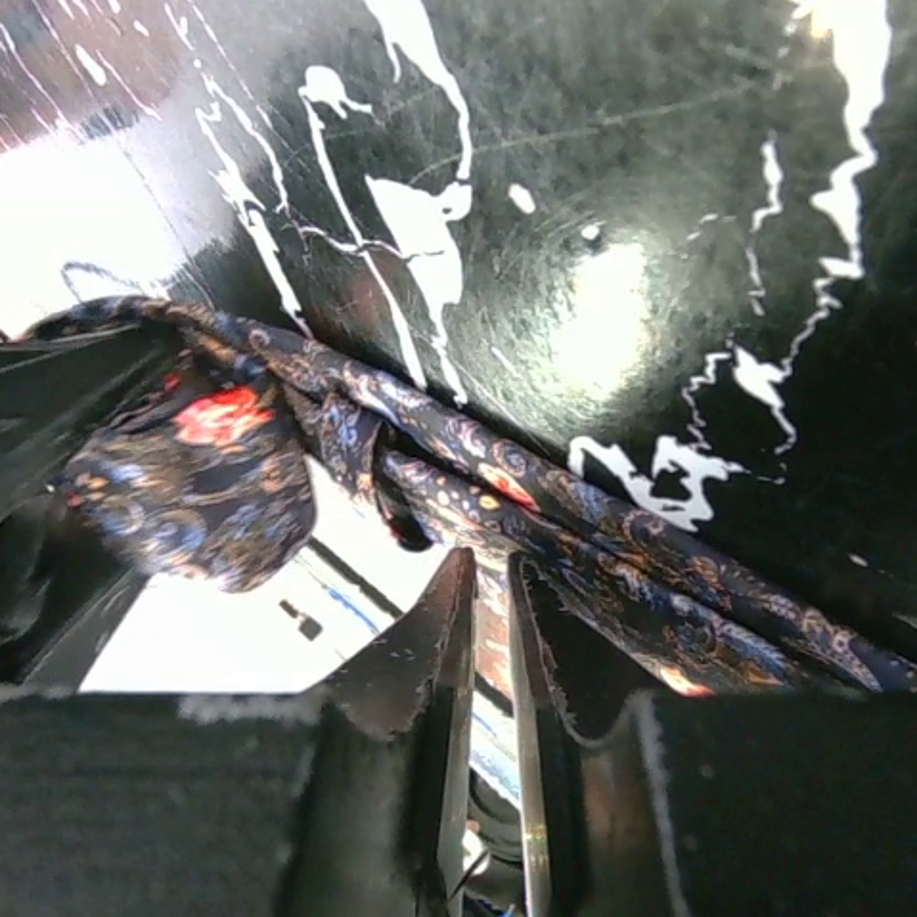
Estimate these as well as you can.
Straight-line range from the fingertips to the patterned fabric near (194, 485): 0.06 m.
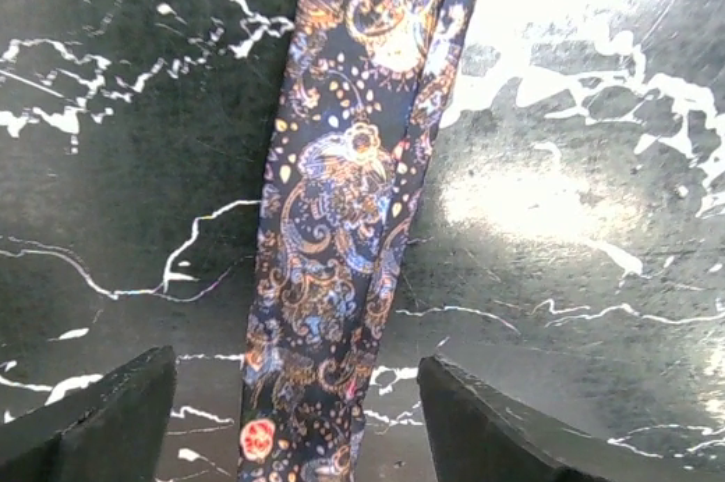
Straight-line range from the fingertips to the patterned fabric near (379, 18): 0.09 m.
